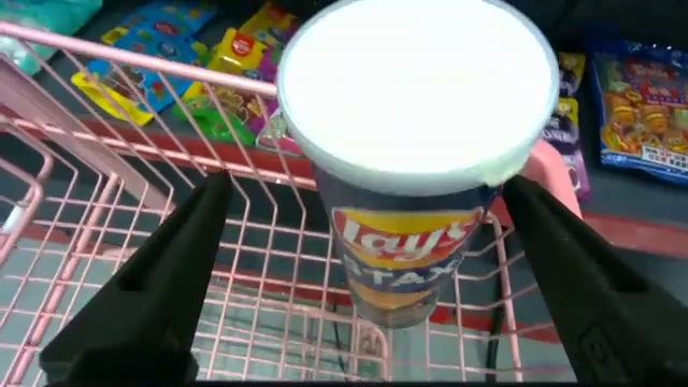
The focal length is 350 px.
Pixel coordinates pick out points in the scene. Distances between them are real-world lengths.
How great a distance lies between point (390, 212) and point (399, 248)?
0.072ft

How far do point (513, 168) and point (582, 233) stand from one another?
29 mm

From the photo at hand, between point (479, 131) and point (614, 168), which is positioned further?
point (614, 168)

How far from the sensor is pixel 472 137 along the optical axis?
0.08 m

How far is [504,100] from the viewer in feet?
0.28

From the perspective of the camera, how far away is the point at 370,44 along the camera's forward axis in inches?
3.81

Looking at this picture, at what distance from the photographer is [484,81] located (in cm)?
8.9

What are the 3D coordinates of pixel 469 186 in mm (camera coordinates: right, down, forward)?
(31, -4, 85)

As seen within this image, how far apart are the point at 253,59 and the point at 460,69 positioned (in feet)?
1.48

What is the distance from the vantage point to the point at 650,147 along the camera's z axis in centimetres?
42.9

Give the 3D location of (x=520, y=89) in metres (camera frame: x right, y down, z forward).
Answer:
(0.045, -0.029, 0.087)

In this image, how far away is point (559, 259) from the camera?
94 millimetres

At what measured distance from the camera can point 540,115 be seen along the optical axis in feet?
0.28

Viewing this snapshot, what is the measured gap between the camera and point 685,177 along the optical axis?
422mm

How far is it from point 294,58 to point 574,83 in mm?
540

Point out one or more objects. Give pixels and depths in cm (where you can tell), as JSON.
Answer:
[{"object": "pink wire cart", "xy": [97, 204]}, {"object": "white lid", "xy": [414, 97], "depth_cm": 8.9}]

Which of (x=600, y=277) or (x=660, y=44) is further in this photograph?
(x=660, y=44)

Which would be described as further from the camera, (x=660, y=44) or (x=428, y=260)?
(x=660, y=44)
